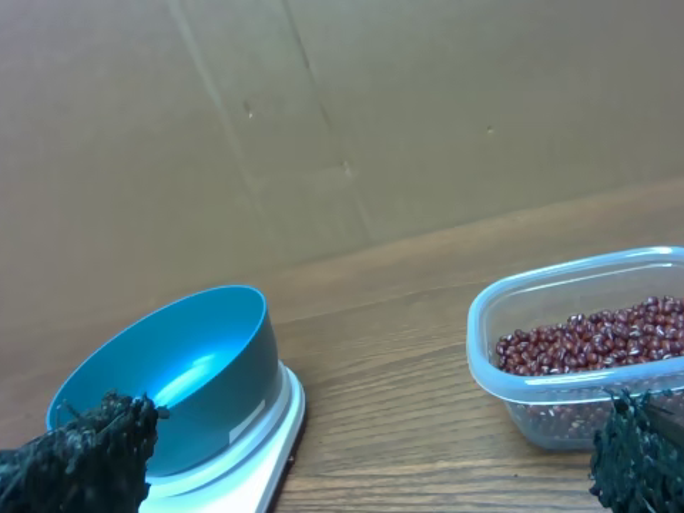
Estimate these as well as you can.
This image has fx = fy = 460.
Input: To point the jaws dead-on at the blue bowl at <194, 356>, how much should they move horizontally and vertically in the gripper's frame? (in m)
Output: 0.173 m to the left, 0.188 m down
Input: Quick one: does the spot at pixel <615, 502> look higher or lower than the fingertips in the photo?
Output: lower
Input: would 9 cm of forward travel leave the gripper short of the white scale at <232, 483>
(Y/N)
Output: Y
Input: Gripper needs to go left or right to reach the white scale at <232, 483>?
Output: left
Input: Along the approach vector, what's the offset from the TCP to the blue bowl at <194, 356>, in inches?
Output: 10.6 in
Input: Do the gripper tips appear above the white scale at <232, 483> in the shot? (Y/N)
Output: Y
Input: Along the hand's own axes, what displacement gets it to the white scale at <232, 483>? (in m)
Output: 0.103 m to the left, 0.201 m down, 0.147 m forward
